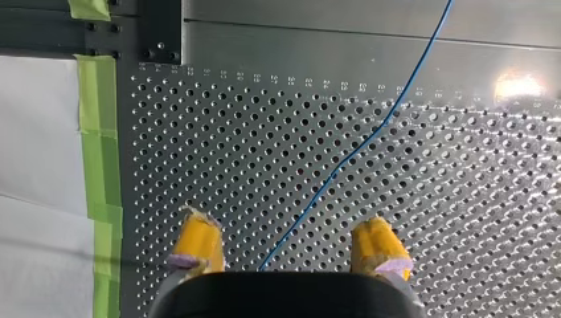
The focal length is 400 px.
what is distance of the spot at pixel column 123, row 89 to the camera
1) 860 mm 2) 276 mm 3) 487 mm
3
what is distance of the spot at pixel column 479, row 90 to the camera
1) 422 mm 2) 256 mm
1
what is distance of the spot at pixel column 339, row 231 to the camera
1) 330 mm 2) 491 mm 3) 731 mm 4) 1089 mm
2
